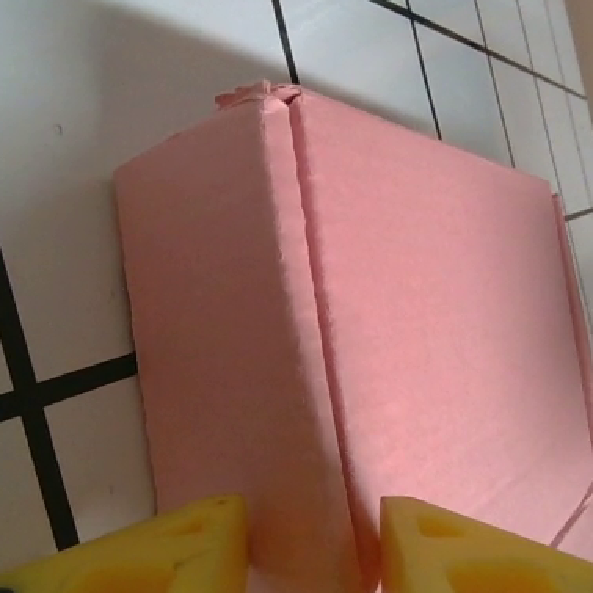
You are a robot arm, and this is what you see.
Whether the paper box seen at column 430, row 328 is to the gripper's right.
yes

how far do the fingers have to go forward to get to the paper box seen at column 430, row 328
1.4 in

